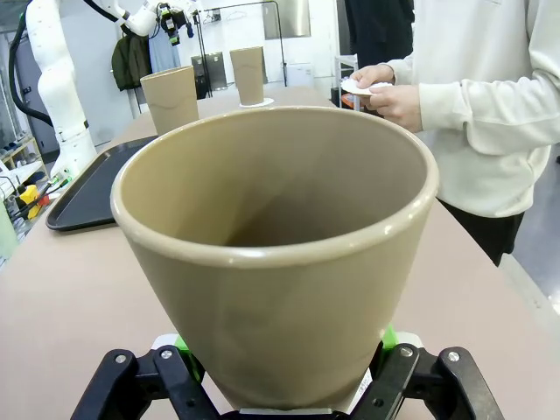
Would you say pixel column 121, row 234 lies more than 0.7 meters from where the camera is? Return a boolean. false
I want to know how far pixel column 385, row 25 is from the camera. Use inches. about 69.7 inches
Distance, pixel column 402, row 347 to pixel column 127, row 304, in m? about 0.249 meters
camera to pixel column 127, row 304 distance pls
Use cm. about 26.1 centimeters
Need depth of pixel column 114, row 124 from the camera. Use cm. about 383.8 centimeters
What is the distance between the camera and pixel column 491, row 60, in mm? about 379 millimeters
